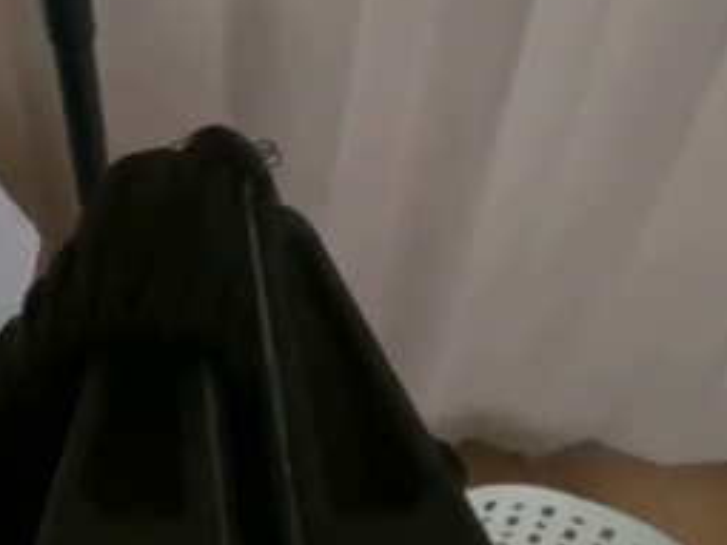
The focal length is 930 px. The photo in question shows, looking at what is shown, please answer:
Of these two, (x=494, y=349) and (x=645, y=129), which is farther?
(x=494, y=349)

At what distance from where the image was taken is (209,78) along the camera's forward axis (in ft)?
3.15

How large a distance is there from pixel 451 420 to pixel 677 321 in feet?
1.10

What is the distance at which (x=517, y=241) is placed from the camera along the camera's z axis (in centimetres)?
112.8

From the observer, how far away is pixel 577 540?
4.134 feet

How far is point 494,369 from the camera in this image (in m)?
1.35

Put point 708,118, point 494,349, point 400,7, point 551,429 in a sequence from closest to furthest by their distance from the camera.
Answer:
point 400,7 → point 708,118 → point 494,349 → point 551,429

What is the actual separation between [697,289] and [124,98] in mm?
737

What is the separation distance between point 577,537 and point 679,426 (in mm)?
342

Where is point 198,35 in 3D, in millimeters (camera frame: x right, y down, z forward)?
(-160, -233, 909)

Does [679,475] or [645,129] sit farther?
[679,475]

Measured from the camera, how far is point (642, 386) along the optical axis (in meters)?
1.42

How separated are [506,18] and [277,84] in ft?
0.72

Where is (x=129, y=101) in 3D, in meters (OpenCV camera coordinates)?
(-0.228, -0.170, 0.904)

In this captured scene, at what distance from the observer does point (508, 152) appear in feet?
3.31

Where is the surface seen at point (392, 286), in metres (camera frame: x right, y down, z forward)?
(0.033, 0.018, 1.219)

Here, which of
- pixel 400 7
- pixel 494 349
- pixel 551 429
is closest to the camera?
pixel 400 7

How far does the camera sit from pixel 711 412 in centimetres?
148.8

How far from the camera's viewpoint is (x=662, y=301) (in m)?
1.26

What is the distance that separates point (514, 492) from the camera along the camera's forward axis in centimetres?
121.8

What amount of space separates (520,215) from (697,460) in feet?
2.33

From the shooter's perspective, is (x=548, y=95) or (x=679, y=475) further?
(x=679, y=475)

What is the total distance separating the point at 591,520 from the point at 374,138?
22.23 inches
